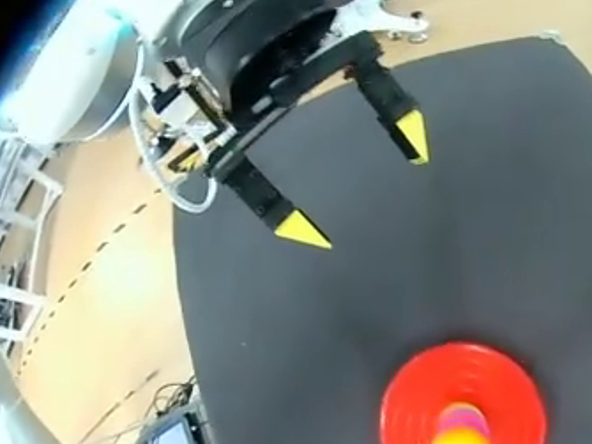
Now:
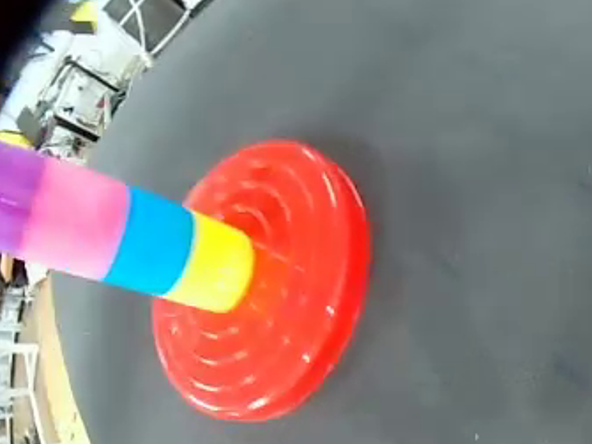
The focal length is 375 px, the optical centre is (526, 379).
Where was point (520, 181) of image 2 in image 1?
out of view
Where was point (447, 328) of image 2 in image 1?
out of view
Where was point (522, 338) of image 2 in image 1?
out of view
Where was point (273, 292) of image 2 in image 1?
out of view
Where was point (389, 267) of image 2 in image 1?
out of view
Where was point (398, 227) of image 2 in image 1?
[561, 443]
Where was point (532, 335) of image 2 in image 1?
out of view
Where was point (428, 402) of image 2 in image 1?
out of view
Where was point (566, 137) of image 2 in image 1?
out of view
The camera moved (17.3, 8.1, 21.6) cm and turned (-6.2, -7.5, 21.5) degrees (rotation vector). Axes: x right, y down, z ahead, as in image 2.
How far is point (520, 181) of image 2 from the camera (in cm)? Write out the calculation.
In image 1: out of view, so can't triangulate
Depth ≈ 18.3 cm
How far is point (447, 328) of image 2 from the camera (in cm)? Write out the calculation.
In image 1: out of view, so can't triangulate
Depth ≈ 18.6 cm
